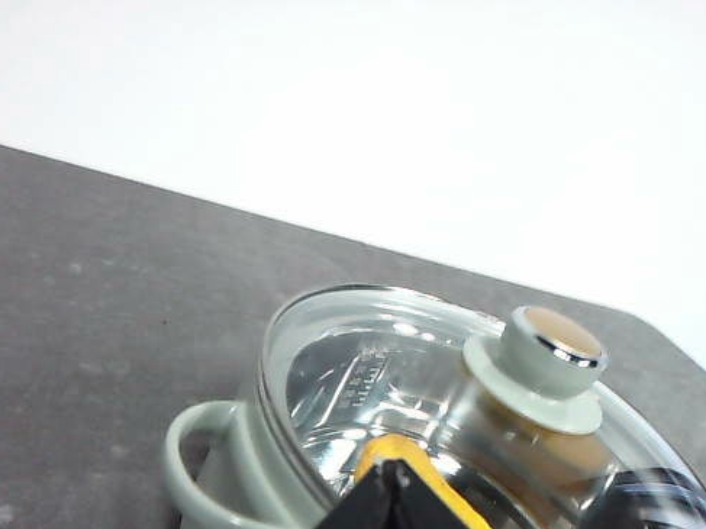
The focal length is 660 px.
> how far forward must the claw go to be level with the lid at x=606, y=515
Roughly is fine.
193 mm
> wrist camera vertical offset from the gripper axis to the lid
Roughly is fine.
141 mm down
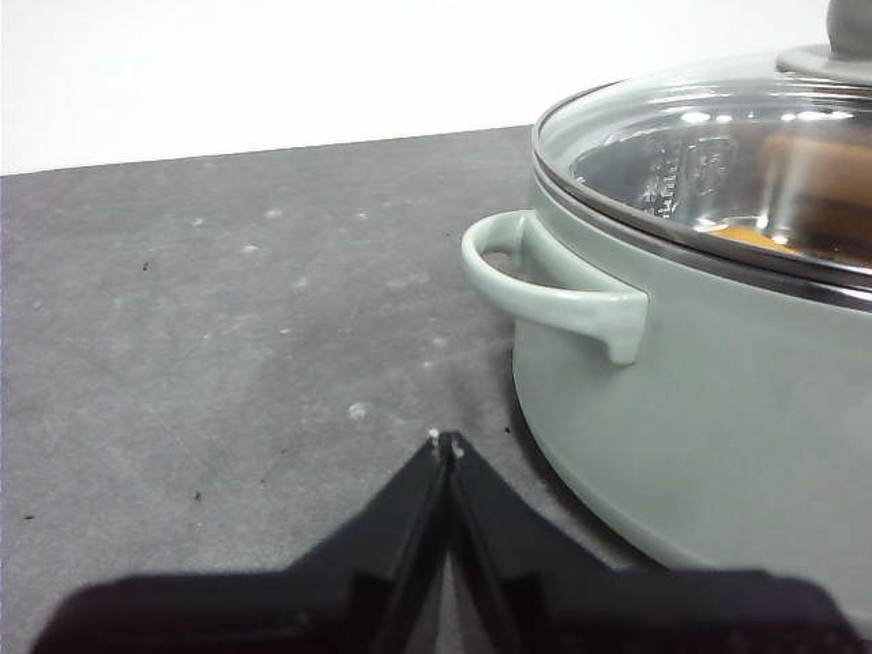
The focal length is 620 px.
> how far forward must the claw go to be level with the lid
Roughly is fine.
228 mm
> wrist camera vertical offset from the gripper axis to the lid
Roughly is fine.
27 mm up
